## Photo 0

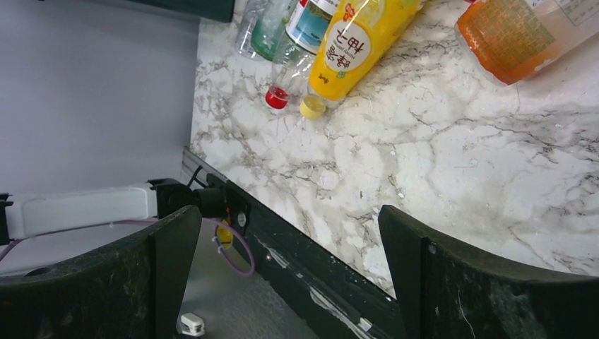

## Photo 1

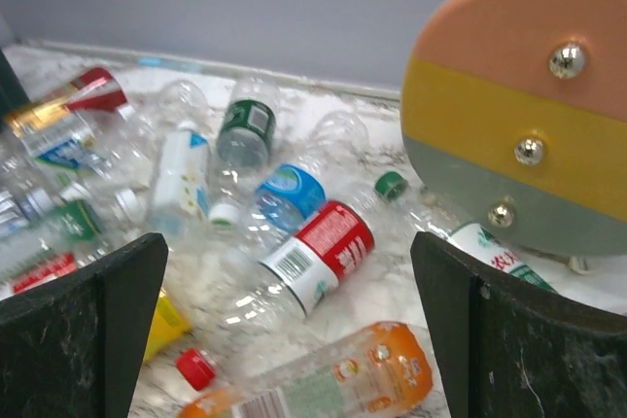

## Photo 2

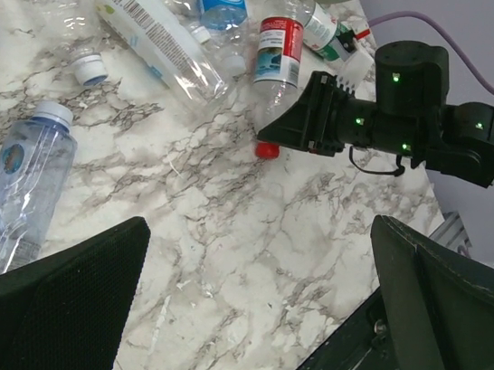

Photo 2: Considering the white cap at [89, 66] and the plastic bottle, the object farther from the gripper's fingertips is the white cap.
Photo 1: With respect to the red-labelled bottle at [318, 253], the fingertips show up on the left side of the frame.
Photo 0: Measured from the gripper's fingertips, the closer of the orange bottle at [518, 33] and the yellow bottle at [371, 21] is the orange bottle.
